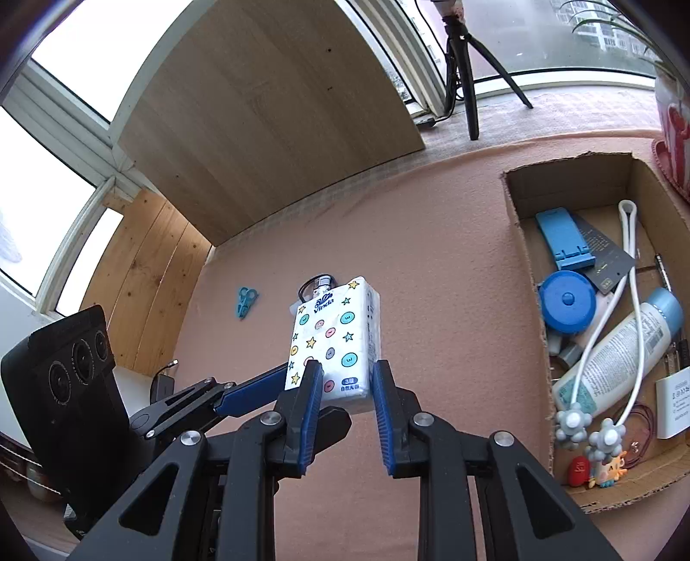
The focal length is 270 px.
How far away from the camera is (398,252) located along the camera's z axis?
0.959ft

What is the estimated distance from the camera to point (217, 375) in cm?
38.7

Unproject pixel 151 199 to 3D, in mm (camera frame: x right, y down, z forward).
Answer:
(-531, -273, 543)

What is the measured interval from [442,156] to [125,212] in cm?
73.2

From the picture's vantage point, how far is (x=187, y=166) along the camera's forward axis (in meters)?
0.433

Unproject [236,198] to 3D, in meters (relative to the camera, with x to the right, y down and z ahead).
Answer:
(-0.229, -0.210, 0.493)

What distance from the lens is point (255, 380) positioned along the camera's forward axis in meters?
0.137

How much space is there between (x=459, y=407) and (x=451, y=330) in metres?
0.068

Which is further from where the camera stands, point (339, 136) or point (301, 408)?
point (339, 136)

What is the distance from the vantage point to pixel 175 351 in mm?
523

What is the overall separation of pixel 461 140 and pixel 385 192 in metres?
0.148

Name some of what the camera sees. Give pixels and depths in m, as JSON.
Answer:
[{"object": "pack", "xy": [332, 332], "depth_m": 0.132}, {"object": "open box", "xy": [522, 242], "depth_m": 0.154}]

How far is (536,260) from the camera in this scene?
0.636ft

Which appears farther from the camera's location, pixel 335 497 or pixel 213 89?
pixel 213 89

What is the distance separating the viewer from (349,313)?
0.132 meters

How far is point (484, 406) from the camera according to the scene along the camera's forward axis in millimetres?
178

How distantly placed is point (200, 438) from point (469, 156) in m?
0.384

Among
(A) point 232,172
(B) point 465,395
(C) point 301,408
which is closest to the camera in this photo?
(C) point 301,408
